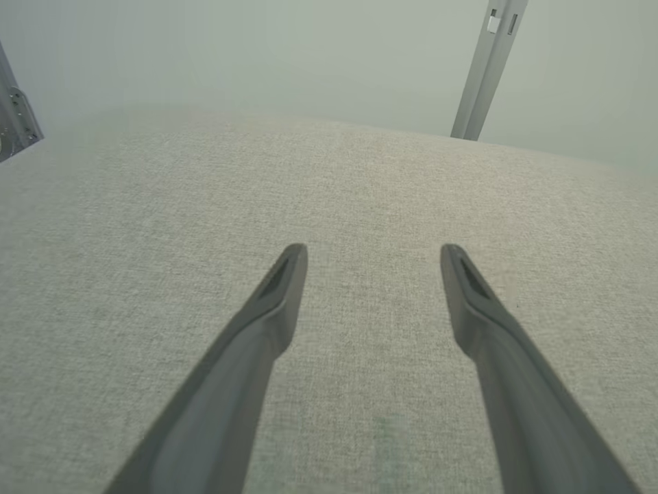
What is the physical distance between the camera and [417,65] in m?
0.631

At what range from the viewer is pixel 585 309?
0.660 ft

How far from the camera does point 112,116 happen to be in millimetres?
399

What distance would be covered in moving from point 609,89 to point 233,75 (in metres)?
0.783

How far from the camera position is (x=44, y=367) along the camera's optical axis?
170 mm

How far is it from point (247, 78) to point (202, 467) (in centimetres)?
75.8

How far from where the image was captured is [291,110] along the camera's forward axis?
2.366ft

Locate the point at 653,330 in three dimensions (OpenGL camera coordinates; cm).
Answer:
(21.1, -5.5, -19.1)

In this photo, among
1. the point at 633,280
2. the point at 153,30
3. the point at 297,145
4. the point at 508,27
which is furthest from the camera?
the point at 153,30

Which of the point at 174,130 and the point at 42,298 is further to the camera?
the point at 174,130

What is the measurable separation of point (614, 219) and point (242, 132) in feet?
1.247

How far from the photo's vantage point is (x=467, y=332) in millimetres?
79

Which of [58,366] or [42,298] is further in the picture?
[42,298]

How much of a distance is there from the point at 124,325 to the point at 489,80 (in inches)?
29.00

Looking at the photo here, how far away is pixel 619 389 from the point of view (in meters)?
0.166

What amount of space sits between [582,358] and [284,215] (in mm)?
214

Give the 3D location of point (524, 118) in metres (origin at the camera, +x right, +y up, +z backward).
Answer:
(0.429, 0.283, -0.678)

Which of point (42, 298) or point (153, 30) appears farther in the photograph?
point (153, 30)

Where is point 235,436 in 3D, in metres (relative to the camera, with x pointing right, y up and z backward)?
(-0.017, -0.035, -0.065)

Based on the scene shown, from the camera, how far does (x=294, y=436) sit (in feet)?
0.501

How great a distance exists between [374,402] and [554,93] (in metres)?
0.764

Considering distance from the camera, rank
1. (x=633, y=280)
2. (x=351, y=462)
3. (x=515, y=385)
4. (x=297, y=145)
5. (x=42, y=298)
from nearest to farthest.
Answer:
1. (x=515, y=385)
2. (x=351, y=462)
3. (x=42, y=298)
4. (x=633, y=280)
5. (x=297, y=145)

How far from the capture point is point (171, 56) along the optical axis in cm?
68.4
